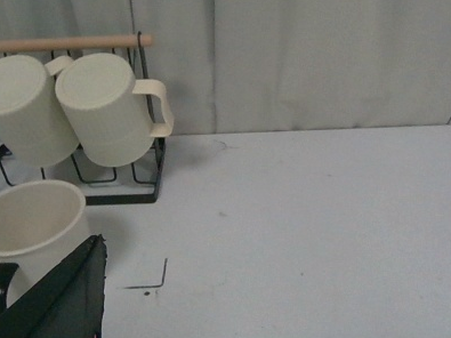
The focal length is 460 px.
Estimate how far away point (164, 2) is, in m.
0.520
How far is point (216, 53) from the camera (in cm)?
56.4
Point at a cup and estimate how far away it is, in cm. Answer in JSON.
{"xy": [101, 96], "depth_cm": 42.5}
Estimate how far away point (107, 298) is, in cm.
40.8
